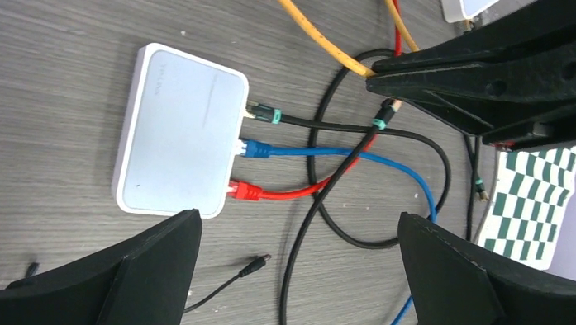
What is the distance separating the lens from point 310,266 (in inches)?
13.37

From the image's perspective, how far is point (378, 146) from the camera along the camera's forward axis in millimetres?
366

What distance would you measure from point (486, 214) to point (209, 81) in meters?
0.466

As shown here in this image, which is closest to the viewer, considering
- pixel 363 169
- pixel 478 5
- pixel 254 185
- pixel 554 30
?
pixel 554 30

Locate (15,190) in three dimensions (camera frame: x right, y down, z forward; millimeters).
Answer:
(-154, 16, 207)

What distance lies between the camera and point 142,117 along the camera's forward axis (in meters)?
0.216

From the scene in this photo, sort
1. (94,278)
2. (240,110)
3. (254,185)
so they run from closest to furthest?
(94,278)
(240,110)
(254,185)

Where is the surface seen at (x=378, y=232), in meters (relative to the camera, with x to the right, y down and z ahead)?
(0.101, 0.077, 0.387)

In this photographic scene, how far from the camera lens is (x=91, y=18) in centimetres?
21.5

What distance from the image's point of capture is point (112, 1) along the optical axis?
21.9 centimetres

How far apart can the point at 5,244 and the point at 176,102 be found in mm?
126

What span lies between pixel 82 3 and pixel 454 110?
232 millimetres

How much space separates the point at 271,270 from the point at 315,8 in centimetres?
22.7

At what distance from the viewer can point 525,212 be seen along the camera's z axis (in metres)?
0.593

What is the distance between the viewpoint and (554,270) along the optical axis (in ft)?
2.435

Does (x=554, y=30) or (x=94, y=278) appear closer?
(x=94, y=278)

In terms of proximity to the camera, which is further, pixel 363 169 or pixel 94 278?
pixel 363 169

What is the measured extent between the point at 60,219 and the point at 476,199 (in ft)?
1.610

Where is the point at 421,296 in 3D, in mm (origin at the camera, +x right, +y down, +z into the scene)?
(45, 45, 116)

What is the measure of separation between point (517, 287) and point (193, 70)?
0.210 metres

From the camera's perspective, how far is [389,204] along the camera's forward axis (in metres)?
0.391

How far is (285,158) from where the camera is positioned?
11.99 inches

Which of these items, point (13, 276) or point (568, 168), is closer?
point (13, 276)
